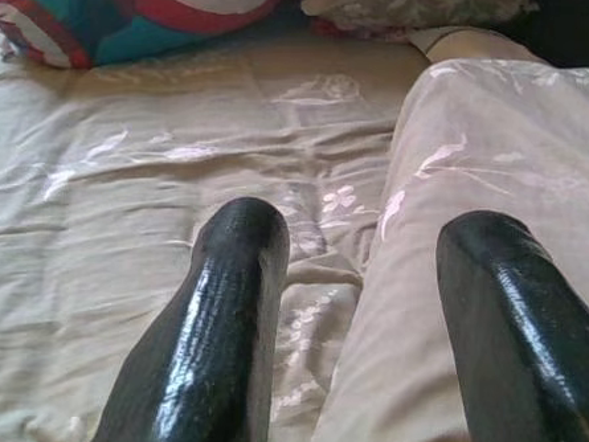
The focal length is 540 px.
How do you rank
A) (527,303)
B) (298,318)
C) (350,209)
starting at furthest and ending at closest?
(350,209)
(298,318)
(527,303)

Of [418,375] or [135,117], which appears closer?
[418,375]

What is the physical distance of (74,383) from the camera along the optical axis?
434 millimetres

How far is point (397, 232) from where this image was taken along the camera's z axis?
17.85 inches

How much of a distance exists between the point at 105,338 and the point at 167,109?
0.389 metres

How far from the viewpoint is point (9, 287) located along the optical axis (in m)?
0.509

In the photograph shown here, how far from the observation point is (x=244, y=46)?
34.63 inches

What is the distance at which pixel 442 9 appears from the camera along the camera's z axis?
869 mm

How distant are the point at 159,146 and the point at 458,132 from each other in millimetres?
375

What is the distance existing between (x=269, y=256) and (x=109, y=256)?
0.491m

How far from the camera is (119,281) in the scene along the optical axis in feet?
1.703

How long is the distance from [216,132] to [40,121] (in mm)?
236

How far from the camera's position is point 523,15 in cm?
90.7

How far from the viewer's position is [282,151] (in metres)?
0.689

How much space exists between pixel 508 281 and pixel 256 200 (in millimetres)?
47

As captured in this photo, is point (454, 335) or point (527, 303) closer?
point (527, 303)

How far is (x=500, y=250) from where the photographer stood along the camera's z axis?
8.3 cm

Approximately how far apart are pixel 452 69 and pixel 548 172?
0.722ft

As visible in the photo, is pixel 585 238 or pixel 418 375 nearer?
pixel 418 375

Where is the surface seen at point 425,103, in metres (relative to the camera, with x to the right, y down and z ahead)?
(0.154, -0.137, 0.610)

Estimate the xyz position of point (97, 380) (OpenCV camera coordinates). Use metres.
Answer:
(-0.157, 0.127, 0.435)

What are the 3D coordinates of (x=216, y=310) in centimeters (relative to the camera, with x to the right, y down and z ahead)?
(-1.0, 1.1, 6.7)

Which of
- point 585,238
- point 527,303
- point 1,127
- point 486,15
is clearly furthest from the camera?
point 486,15
